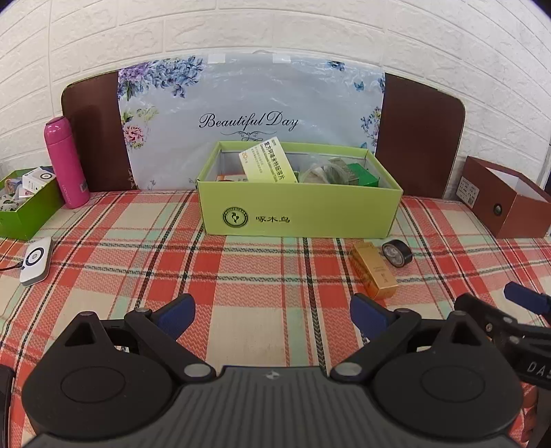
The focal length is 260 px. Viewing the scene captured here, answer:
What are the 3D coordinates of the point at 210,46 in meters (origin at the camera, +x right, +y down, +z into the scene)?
(-0.106, -0.324, 0.349)

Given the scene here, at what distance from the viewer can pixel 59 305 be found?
0.787 ft

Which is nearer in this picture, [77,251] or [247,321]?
[247,321]

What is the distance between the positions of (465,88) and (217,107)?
52.7 cm

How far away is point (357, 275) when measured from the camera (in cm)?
31.8

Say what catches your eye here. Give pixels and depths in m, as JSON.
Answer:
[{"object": "plaid tablecloth", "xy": [262, 269], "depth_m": 0.320}, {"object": "pink bottle", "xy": [65, 162], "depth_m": 0.375}]

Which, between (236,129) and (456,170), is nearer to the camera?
(236,129)

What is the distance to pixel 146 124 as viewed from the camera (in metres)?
0.403

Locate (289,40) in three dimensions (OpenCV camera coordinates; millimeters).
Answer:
(31, -331, 348)

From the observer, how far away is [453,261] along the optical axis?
337 millimetres

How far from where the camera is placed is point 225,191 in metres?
0.320

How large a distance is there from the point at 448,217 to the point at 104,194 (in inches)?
28.62

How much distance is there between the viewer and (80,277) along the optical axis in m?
0.282

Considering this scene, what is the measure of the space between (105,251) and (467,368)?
1.350 feet

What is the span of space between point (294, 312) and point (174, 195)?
1.050 feet

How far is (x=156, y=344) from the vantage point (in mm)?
69

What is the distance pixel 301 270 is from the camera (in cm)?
32.1

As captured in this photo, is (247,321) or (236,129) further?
(236,129)
